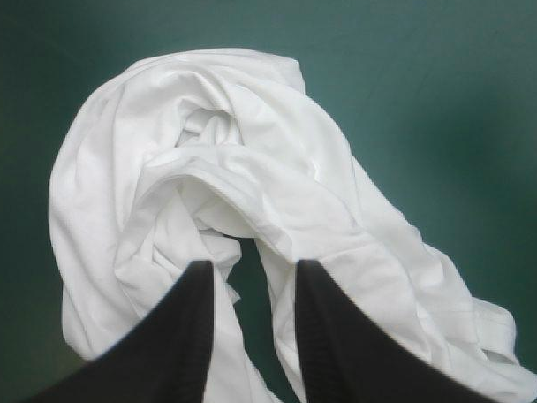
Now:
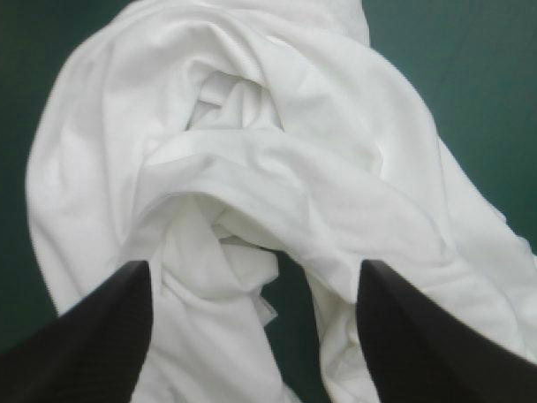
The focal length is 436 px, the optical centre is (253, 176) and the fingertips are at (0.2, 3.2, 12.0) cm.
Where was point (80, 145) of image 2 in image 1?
[93, 160]
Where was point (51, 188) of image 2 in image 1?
[69, 191]
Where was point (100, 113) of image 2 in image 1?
[111, 135]
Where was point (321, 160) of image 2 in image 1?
[271, 165]
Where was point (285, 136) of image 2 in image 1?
[246, 149]
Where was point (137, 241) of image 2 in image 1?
[137, 221]
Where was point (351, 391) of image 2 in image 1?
[294, 349]
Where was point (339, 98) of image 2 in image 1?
[283, 125]
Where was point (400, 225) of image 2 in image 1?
[324, 208]
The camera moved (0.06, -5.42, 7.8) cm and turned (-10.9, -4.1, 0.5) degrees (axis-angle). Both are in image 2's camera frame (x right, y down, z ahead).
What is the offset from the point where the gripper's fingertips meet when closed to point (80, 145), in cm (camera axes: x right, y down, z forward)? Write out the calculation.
In image 1: (93, 160)
Lens distortion: small
With the camera's turn undone = (93, 160) rotated by (10.9, 4.1, -0.5) degrees = (124, 78)
Shift in y = 78 − 145 = -67 px
Pixels from centre = 78 − 176 = -98 px
Depth = (focal length × move down − pixels from centre × move ahead) ÷ shift = (436 × (-5.42) − (-98) × 7.8) ÷ (-67) = (-2363.12 − (-764.4)) ÷ (-67) = -1598.72 ÷ (-67) = 23.9 cm
Right of the camera = (x − centre x) × depth ÷ focal length = (80 − 253) × 23.9 ÷ 436 = -9.5 cm
Down from the camera = (y − centre y) × depth ÷ focal length = (145 − 176) × 23.9 ÷ 436 = -1.7 cm
From the fingertips = (right, down, depth) − fingertips = (-9.5, -1.7, 23.9) − (0.2, 3.2, 12.0) = (-9.7, -4.9, 11.9) cm
Is that point where the fingertips would close? no
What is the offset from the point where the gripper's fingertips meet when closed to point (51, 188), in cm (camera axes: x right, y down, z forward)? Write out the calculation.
In image 1: (69, 191)
Lens distortion: small
With the camera's turn undone = (69, 191) rotated by (10.9, 4.1, -0.5) degrees = (103, 110)
Shift in y = 110 − 188 = -78 px
Pixels from centre = 110 − 176 = -66 px
Depth = (focal length × move down − pixels from centre × move ahead) ÷ shift = (436 × (-5.42) − (-66) × 7.8) ÷ (-78) = (-2363.12 − (-514.8)) ÷ (-78) = -1848.32 ÷ (-78) = 23.7 cm
Right of the camera = (x − centre x) × depth ÷ focal length = (51 − 253) × 23.7 ÷ 436 = -11.0 cm
Down from the camera = (y − centre y) × depth ÷ focal length = (188 − 176) × 23.7 ÷ 436 = 0.7 cm
From the fingertips = (right, down, depth) − fingertips = (-11.0, 0.7, 23.7) − (0.2, 3.2, 12.0) = (-11.2, -2.5, 11.7) cm
Is that point where the fingertips would close? no
